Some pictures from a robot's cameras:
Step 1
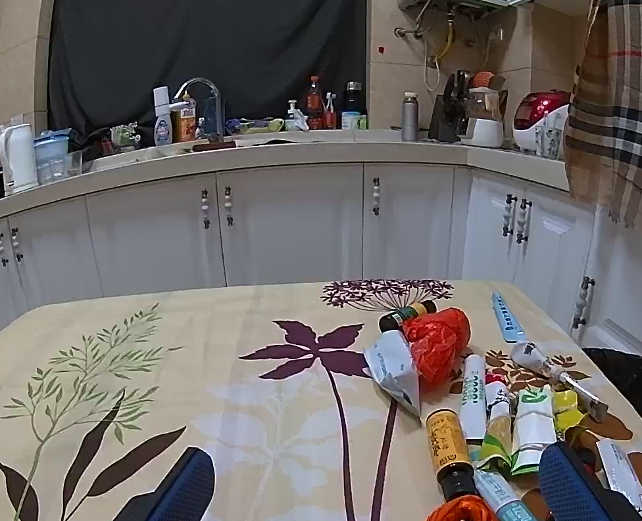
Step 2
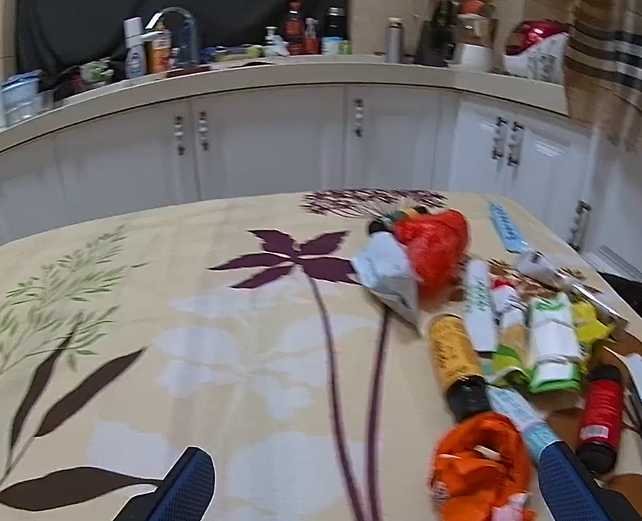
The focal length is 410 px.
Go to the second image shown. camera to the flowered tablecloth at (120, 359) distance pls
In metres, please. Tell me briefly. Approximately 0.24 m.
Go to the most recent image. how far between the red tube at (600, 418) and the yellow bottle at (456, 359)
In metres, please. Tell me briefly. Estimated: 0.08 m.
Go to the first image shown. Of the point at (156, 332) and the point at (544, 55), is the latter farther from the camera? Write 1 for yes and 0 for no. 1
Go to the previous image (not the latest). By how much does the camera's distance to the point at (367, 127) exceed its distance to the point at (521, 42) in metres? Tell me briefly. That's about 0.38 m.
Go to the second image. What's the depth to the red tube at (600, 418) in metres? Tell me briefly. The depth is 0.15 m.
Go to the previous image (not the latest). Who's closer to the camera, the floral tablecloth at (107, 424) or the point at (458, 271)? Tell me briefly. The floral tablecloth at (107, 424) is nearer the lens.
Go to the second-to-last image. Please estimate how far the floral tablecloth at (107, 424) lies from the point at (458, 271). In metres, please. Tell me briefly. My estimate is 1.25 m.
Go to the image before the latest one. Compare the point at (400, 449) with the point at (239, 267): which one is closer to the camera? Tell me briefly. The point at (400, 449).
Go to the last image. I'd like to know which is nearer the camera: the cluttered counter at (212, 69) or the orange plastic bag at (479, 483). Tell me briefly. That's the orange plastic bag.
